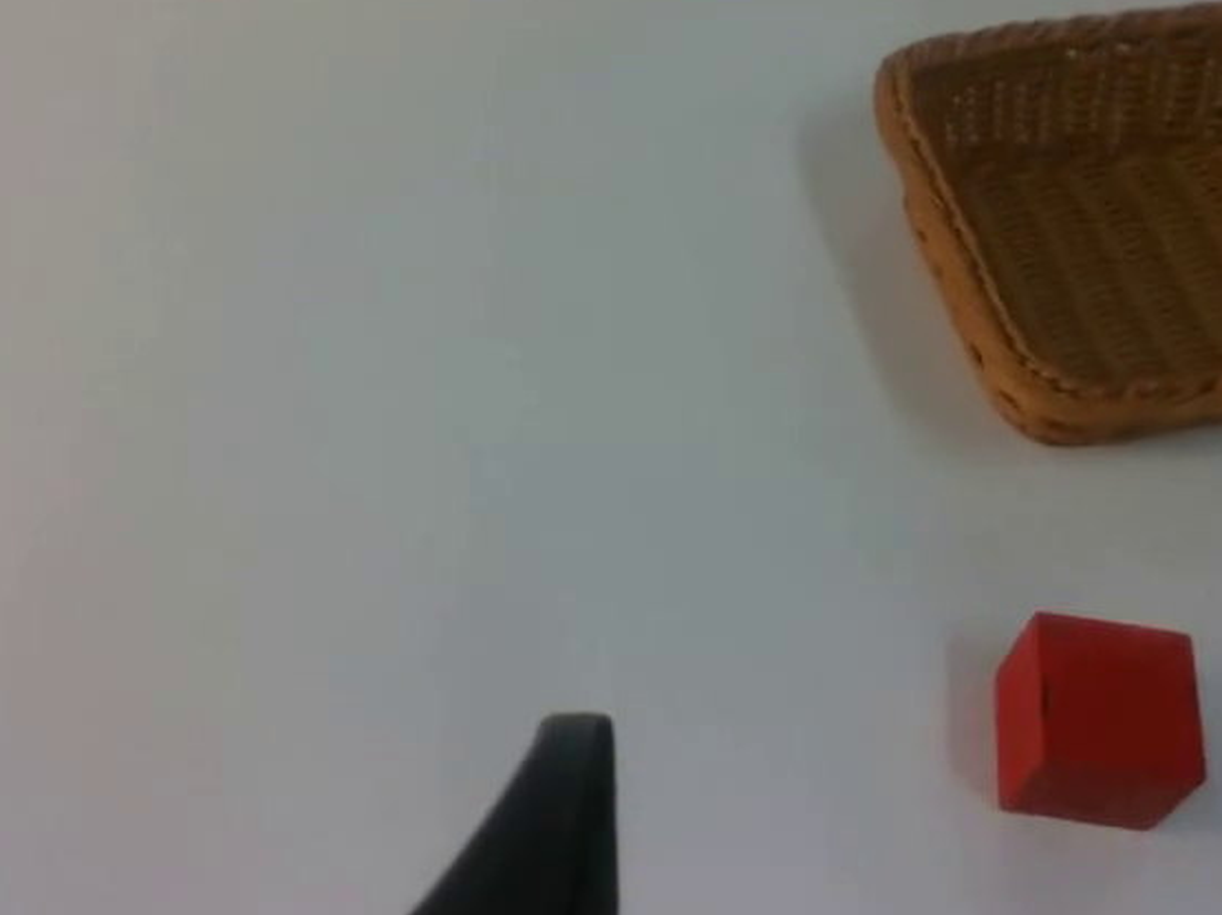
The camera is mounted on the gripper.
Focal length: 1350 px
Q: For the red cube, is its width over 10 centimeters?
A. Yes
B. No
A: B
Q: how far is it the basket near (934, 245) to the red cube near (1099, 722)
A. 19.1 centimeters
B. 11.9 centimeters
C. 7.4 centimeters
A: A
Q: Which is the far one, the basket or the red cube?
A. the red cube
B. the basket
A: B
